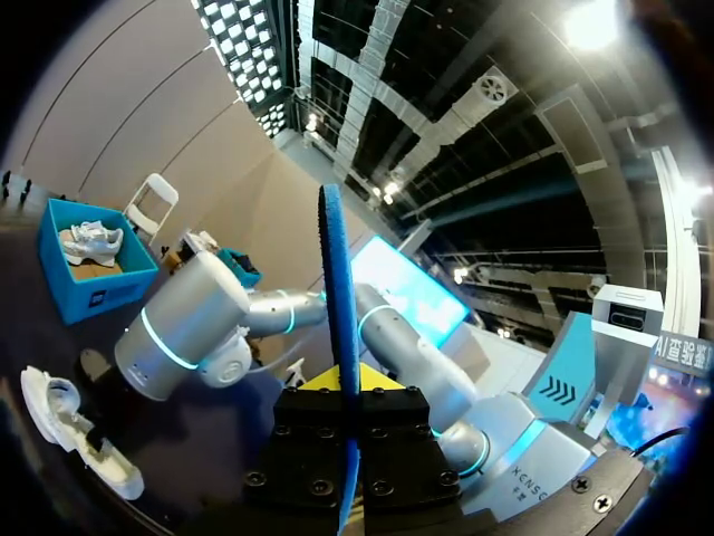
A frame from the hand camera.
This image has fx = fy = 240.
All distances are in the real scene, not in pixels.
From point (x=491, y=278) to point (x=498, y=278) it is 36 centimeters.
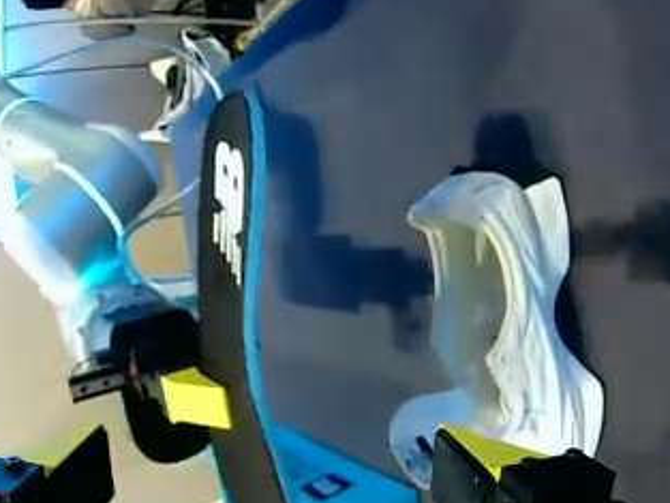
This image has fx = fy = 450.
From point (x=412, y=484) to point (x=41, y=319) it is 213 centimeters.
